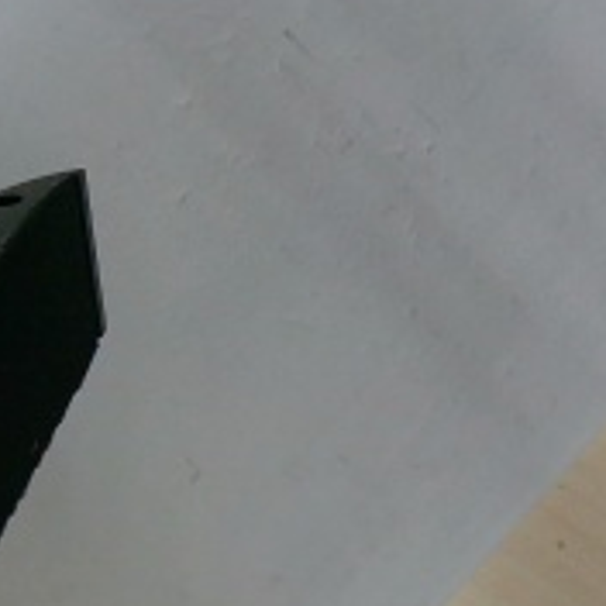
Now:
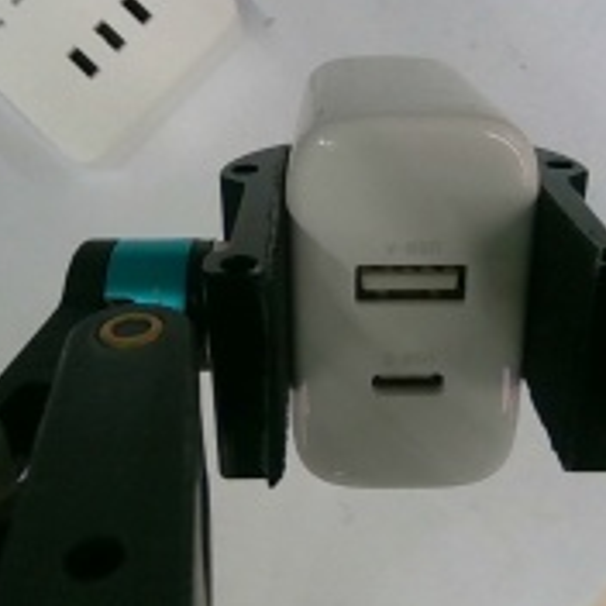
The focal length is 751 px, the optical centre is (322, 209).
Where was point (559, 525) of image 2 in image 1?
[441, 476]
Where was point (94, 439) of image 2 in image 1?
on the gripper
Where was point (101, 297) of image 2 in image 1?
on the gripper
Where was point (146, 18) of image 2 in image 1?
out of view
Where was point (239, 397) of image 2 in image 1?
on the gripper
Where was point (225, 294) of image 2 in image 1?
on the gripper
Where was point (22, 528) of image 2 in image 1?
on the gripper
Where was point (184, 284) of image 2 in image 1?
on the gripper
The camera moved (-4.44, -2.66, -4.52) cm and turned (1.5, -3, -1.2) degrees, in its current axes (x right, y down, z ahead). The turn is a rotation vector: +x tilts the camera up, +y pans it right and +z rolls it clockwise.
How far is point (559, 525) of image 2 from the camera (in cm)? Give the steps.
Match in image 1: (441, 476)
Lens distortion: small
With the camera's turn undone = (441, 476) rotated by (-1.5, 3, 1.2) degrees = (477, 504)
Parallax in x = 477 - 559 = -82 px
Pixels from centre = 477 - 322 = 155 px
Depth = (focal length * move right - pixels from centre * move ahead) / parallax = (751 * (-4.44) - 155 * (-4.52)) / (-82) = (-3334.44 - (-700.6)) / (-82) = -2633.84 / (-82) = 32.1 cm
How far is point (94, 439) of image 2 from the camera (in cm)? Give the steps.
Match in image 1: it moves with the camera, so can't triangulate
Depth by eye: about 5.9 cm
